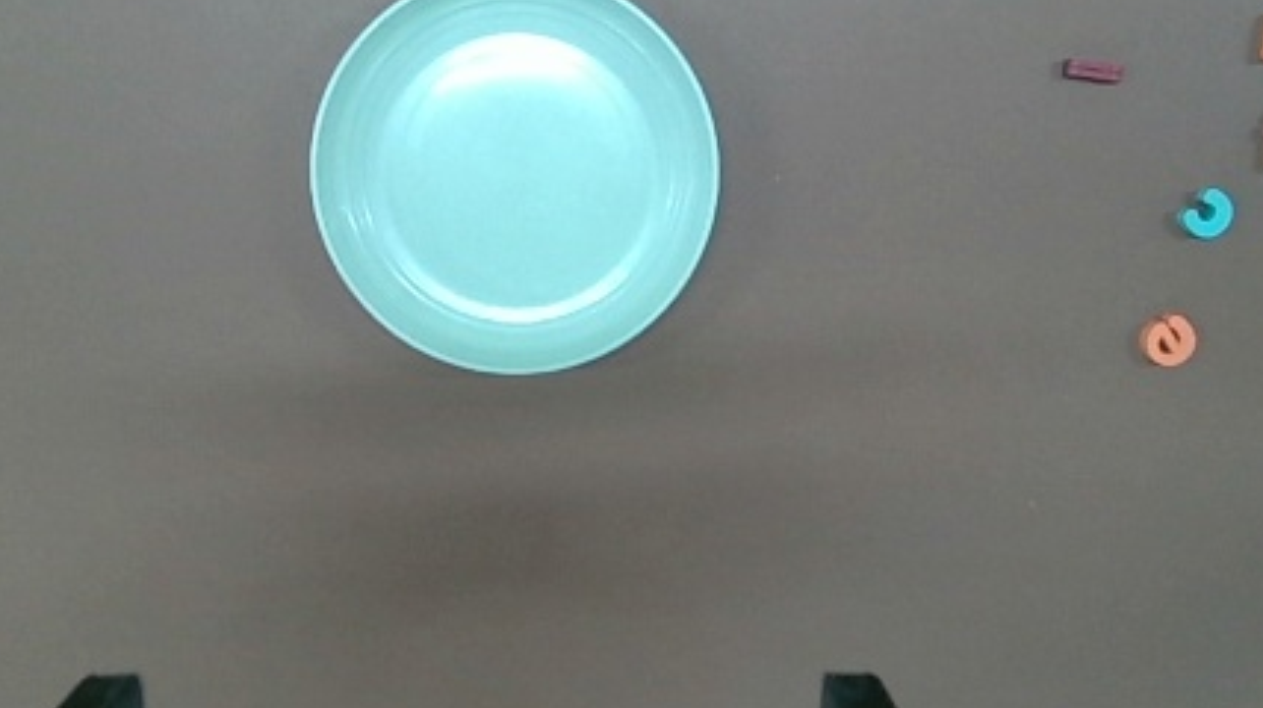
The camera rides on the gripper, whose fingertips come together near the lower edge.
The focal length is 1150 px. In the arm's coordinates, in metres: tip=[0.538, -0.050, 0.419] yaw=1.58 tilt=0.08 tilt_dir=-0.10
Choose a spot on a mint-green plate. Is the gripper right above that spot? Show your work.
Mint-green plate: at (511, 134)
Spot straight below the gripper: (544, 252)
Offset right in the image: about -0.015 m
Offset up in the image: about 0.059 m
Image right, in the arm's axes = (cos(yaw), sin(yaw)) = (cos(1.58), sin(1.58)) = (-0.009, 1.000)
Image up, in the arm's axes = (-sin(yaw), cos(yaw)) = (-1.000, -0.009)
Move = offset right * image right + offset up * image up = -0.015 * (-0.009, 1.000) + 0.059 * (-1.000, -0.009) = (-0.059, -0.016) m
New position = tip + move = (0.538, -0.050) + (-0.059, -0.016) = (0.479, -0.066) m
Length of the move = sqrt((-0.059)^2 + (-0.016)^2) = 0.061 m
Lined up (within 0.02 m)? 0.061 >= 0.02, so no
